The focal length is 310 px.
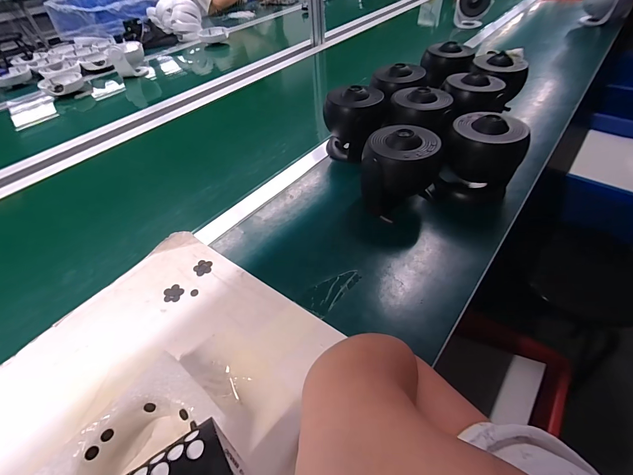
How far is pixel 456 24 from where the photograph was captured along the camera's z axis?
48.69 inches

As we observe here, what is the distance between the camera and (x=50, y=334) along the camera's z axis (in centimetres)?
38.1

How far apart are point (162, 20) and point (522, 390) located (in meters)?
1.847

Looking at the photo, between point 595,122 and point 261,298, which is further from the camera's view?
point 595,122

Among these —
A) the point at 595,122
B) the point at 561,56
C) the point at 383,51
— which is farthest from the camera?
the point at 383,51

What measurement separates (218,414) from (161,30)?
1.623 meters

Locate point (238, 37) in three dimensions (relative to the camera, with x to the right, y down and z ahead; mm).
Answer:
(-495, -1258, 1929)

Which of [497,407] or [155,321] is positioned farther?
[497,407]

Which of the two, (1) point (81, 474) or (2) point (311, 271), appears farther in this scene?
(2) point (311, 271)

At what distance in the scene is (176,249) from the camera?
0.466 m

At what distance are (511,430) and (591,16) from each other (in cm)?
159.0

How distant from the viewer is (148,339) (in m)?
0.370

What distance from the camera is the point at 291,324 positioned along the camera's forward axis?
377 millimetres

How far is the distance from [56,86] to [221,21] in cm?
94.8

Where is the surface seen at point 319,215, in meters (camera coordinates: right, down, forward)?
(0.005, -0.038, 0.529)

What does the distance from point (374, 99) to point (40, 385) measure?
2.049 ft

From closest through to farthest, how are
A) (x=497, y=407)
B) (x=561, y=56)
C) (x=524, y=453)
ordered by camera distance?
(x=524, y=453) < (x=497, y=407) < (x=561, y=56)

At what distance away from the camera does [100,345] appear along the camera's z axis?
36.9cm

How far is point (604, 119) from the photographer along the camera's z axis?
105.5cm

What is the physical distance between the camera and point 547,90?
31.42 inches

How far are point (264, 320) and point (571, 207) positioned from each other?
3.329 feet

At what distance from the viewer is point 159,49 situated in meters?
1.305

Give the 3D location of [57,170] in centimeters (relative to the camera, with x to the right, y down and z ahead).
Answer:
(-56.6, -14.7, 66.8)
